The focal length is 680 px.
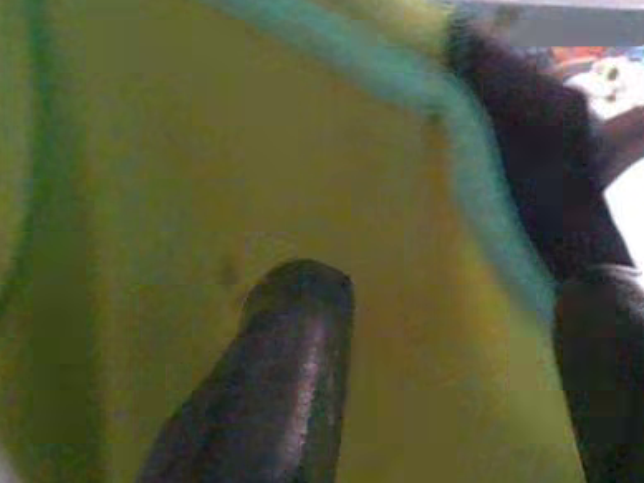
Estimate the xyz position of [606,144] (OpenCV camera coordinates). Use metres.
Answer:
(0.050, -0.017, 0.114)

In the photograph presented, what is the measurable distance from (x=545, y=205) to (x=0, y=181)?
0.154 meters

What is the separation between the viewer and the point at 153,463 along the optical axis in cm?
6.3

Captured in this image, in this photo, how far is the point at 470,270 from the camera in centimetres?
12.4

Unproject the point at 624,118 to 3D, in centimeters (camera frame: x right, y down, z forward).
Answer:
(5.3, -2.2, 11.3)

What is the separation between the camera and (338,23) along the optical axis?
13.1cm

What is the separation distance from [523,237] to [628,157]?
0.90 inches

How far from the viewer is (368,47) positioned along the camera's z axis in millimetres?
127

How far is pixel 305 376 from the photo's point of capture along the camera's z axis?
69 millimetres

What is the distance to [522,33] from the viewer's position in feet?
1.907

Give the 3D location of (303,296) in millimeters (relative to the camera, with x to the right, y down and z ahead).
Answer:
(-2, 7, 84)

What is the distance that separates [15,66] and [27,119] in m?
0.014

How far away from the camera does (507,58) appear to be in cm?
11.7

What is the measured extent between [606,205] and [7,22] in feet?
0.496

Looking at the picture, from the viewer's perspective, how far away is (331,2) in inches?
5.20

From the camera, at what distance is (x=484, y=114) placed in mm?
119
